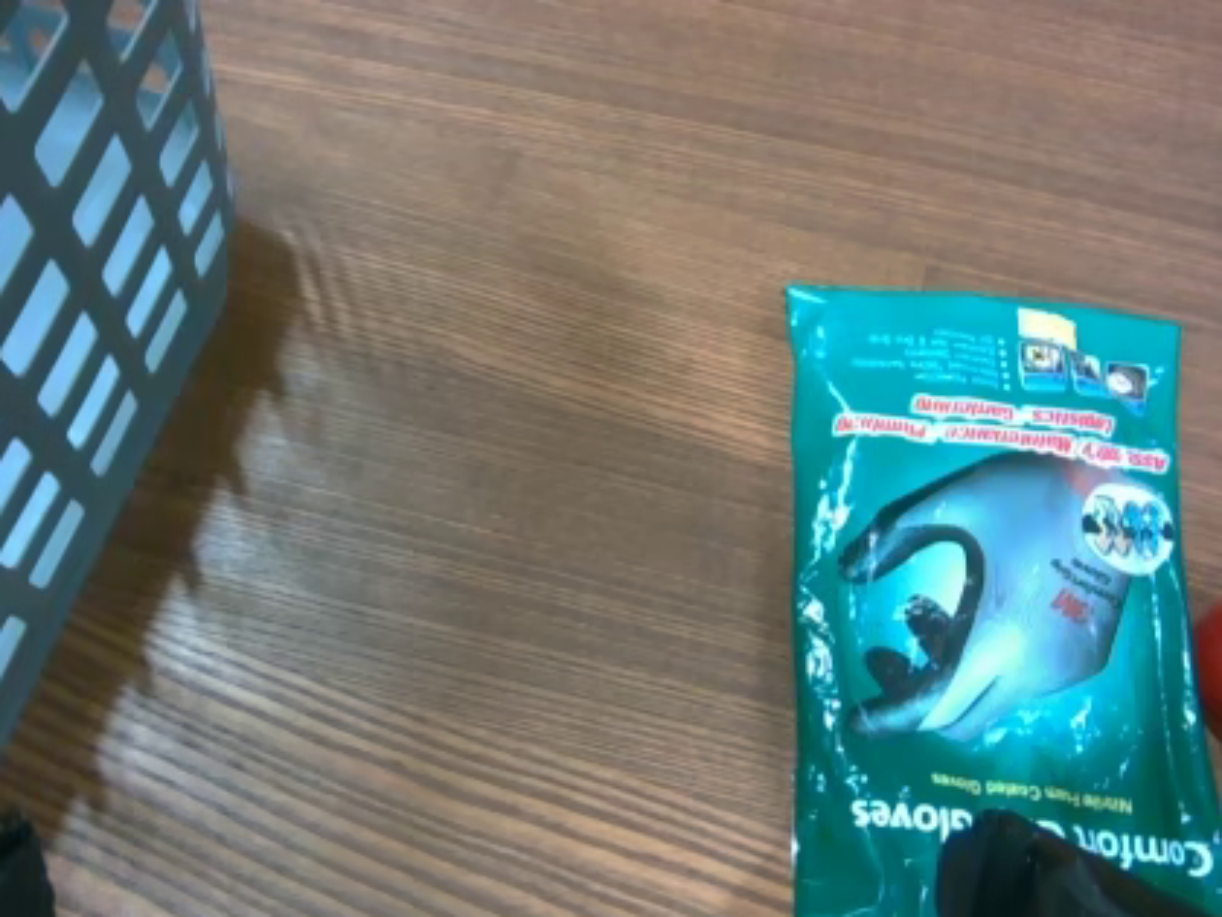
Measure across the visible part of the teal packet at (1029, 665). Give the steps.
True size: about 12.3 cm
Edges: (802, 668), (1191, 664)
Apparent size = sqrt((1191 - 802)^2 + (668 - 664)^2) = 389 px
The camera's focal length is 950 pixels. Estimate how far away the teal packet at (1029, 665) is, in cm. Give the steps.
Distance = focal length * true size / apparent size = 950 * 12.3 / 389 = 30.0 cm
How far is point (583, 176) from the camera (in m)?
0.374
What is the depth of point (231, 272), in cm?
35.6
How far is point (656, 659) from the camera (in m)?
0.311
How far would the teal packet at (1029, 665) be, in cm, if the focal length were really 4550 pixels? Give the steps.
Distance = focal length * true size / apparent size = 4550 * 12.3 / 389 = 143.9 cm
